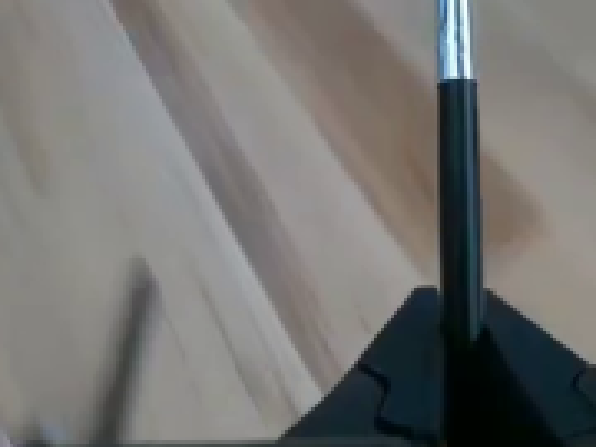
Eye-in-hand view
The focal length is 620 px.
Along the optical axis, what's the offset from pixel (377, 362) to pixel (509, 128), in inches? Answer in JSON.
{"value_in": 5.1}
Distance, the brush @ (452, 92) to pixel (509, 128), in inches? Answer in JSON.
{"value_in": 4.9}
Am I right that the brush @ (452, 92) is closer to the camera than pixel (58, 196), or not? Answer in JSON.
{"value": true}
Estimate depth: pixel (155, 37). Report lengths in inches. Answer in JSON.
{"value_in": 10.6}
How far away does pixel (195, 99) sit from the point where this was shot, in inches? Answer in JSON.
{"value_in": 9.8}
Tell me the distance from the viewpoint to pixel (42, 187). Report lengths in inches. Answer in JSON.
{"value_in": 9.7}
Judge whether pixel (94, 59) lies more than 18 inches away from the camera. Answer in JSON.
{"value": false}
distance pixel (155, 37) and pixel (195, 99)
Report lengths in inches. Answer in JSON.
{"value_in": 1.7}
